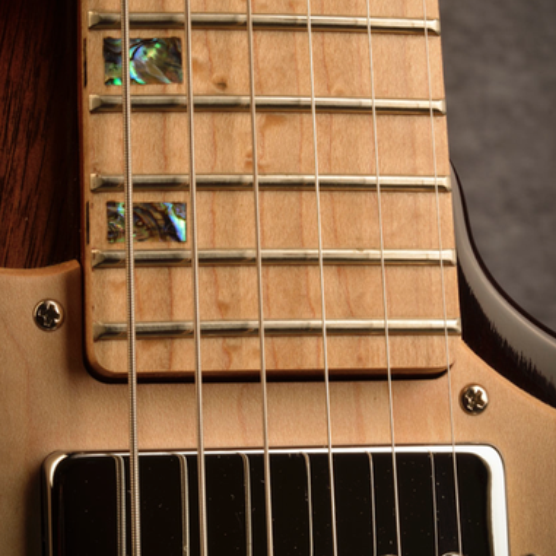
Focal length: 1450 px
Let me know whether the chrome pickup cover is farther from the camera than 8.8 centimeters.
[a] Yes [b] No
a
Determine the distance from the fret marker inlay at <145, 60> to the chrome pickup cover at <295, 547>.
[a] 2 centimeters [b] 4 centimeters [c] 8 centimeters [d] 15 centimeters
c
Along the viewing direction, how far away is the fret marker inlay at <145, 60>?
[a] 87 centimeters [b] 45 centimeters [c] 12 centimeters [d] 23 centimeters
d
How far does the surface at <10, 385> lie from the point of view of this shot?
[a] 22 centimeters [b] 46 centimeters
a
